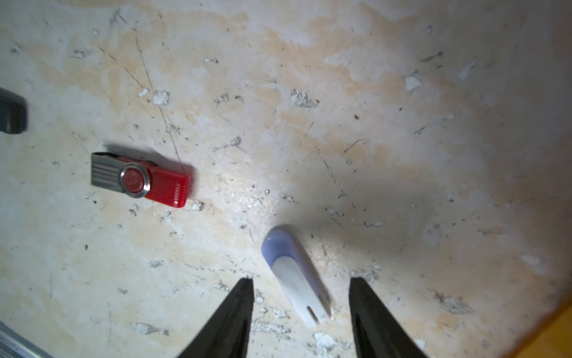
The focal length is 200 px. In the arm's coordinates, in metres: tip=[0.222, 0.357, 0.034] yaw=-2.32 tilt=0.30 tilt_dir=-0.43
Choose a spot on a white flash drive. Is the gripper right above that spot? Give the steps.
White flash drive: pixel (294, 272)
Going straight down, the gripper lands at: (297, 266)
Gap right in the picture ≈ -0.002 m
Gap up in the picture ≈ -0.003 m
Picture right, in the arm's axes = (cos(yaw), sin(yaw)) = (cos(-2.32), sin(-2.32)) = (-0.681, -0.732)
Picture up, in the arm's axes = (-sin(yaw), cos(yaw)) = (0.732, -0.681)
Move = gap right * picture right + gap up * picture up = -0.002 * (-0.681, -0.732) + (-0.003) * (0.732, -0.681) = (-0.001, 0.004) m
Target = tip + move = (0.222, 0.357) + (-0.001, 0.004) = (0.221, 0.361) m
Length of the move = sqrt((-0.001)^2 + 0.004^2) = 0.004 m
Lined up (within 0.02 m)? 0.004 < 0.02, so yes
